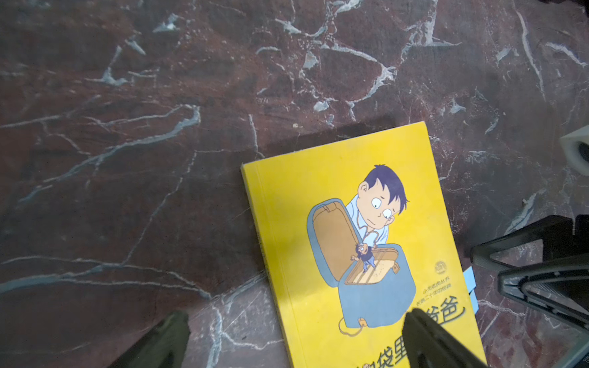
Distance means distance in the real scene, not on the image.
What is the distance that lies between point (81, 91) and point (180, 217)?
7.9 cm

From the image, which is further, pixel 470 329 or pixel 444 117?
pixel 444 117

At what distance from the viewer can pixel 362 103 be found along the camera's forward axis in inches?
7.35

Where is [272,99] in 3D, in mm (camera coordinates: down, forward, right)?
(-54, 158, -15)

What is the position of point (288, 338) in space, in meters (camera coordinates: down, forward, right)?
(0.089, 0.137, -0.004)

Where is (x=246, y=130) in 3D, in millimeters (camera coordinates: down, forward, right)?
(-33, 150, -32)

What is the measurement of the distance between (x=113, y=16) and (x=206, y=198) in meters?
0.105

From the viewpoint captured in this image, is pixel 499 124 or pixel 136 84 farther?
pixel 499 124

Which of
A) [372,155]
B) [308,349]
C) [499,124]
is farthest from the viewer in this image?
[499,124]

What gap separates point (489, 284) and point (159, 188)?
318 mm

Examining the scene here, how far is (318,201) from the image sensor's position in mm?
148

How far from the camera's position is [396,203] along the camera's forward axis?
16.8 centimetres

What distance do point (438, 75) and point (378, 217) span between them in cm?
15.9

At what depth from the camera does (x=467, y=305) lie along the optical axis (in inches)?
6.94

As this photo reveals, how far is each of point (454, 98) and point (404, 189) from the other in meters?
0.131

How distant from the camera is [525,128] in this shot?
0.280 metres

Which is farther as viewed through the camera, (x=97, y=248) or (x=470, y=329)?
(x=470, y=329)

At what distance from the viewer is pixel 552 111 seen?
1.006ft

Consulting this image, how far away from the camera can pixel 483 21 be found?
0.847ft

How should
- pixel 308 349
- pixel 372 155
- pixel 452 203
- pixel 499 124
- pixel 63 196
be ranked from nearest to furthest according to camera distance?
1. pixel 63 196
2. pixel 308 349
3. pixel 372 155
4. pixel 452 203
5. pixel 499 124

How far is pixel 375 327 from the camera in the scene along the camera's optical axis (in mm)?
158

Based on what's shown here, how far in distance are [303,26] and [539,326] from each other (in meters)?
0.408

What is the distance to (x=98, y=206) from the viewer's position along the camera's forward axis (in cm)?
11.8
